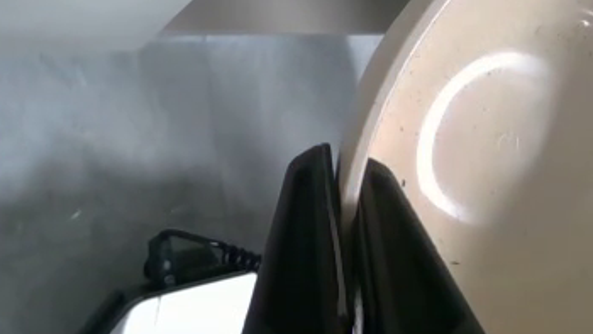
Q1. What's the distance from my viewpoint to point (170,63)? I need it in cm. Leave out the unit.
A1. 76.0

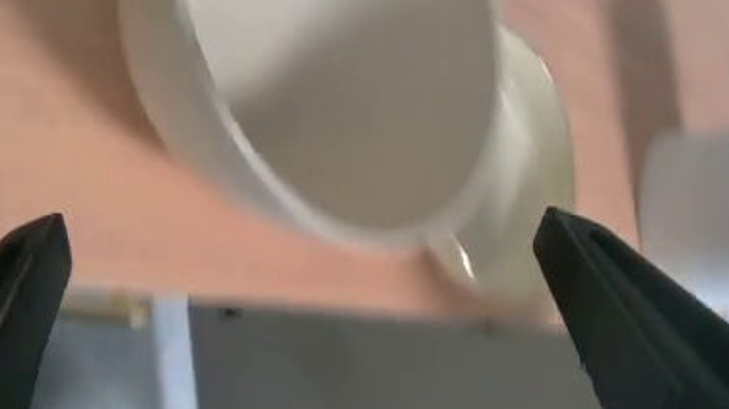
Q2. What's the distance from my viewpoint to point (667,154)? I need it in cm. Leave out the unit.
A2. 60.0

